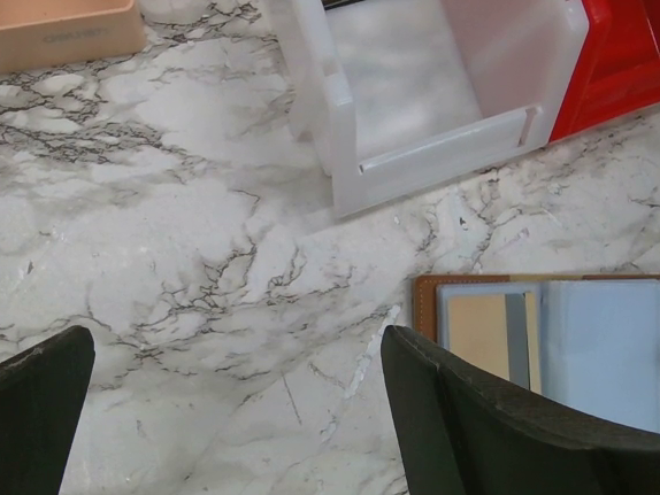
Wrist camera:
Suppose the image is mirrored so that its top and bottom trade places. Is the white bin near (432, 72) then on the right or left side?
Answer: right
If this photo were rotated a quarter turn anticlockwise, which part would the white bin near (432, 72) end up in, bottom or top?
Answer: top
